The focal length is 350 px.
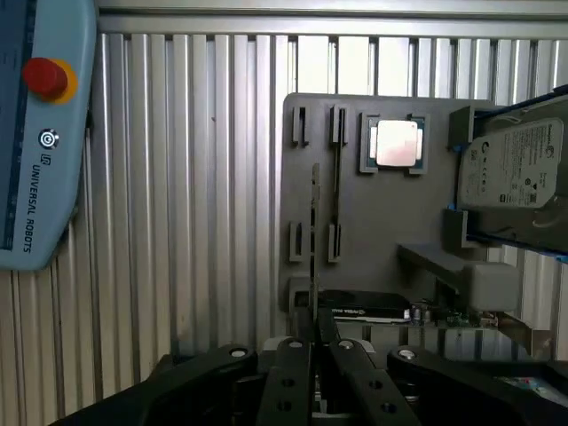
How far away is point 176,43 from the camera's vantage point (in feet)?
1.10

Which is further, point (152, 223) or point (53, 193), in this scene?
point (152, 223)

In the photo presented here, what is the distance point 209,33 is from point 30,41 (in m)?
0.15

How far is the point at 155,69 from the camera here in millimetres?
338

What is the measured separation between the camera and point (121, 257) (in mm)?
348

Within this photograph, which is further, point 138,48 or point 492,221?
point 138,48

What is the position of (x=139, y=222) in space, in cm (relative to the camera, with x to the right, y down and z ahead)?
(-14.3, 0.5, 34.7)

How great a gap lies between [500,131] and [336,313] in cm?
19.6

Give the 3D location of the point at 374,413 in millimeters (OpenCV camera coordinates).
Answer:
(19, 40, 71)

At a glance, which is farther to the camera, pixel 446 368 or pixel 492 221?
pixel 492 221

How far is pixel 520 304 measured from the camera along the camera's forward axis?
1.188ft

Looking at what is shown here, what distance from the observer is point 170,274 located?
35.0 centimetres

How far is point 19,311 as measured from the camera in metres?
0.35

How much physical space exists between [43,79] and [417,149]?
0.33 metres

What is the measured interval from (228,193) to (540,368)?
1.174ft

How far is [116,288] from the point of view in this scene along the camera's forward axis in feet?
1.15

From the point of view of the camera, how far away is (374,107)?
0.34 metres

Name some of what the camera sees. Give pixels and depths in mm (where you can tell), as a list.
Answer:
- teach pendant (45, 133): 299 mm
- hard drive (512, 177): 262 mm
- grey holder plate (381, 223): 344 mm
- ram (313, 223)
- processor (393, 145): 325 mm
